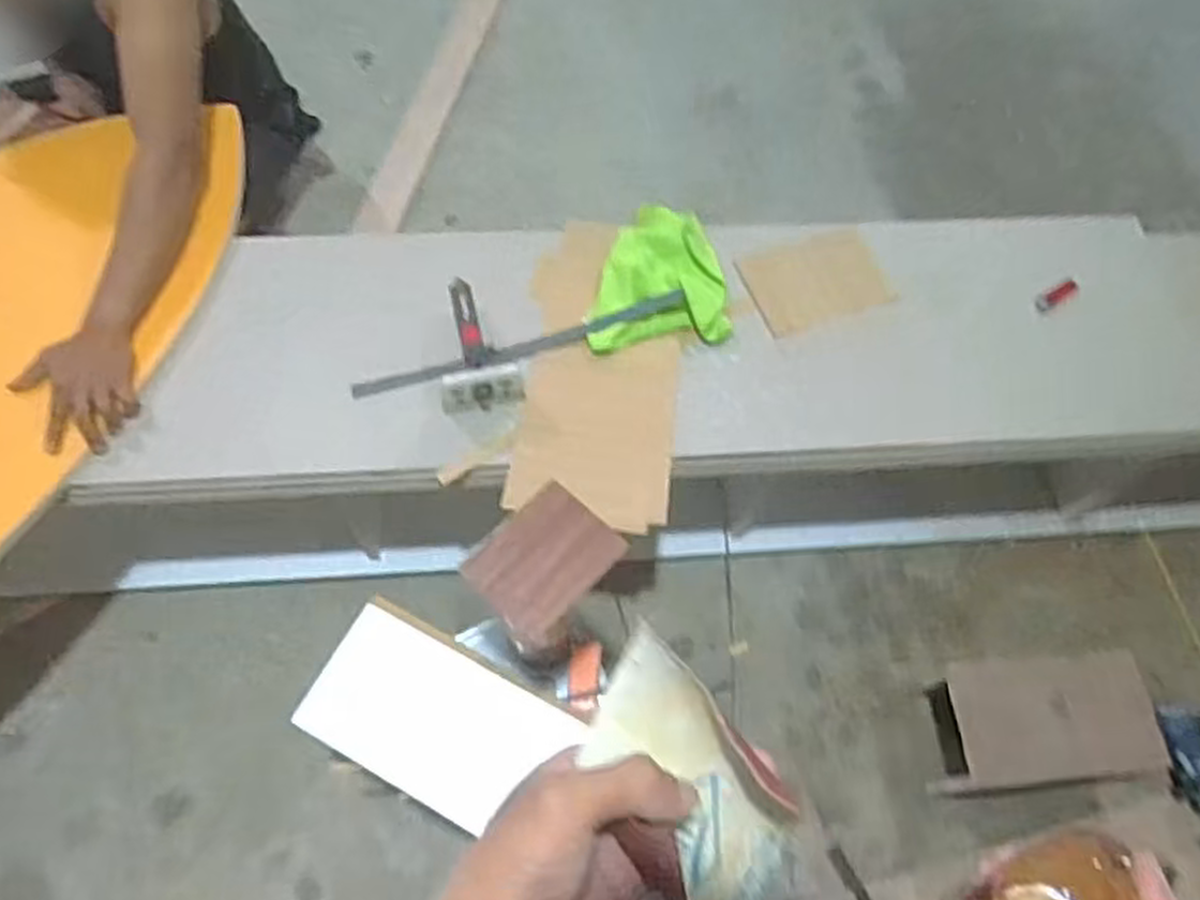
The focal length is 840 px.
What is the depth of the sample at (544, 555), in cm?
83.4
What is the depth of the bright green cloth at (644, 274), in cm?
125.4
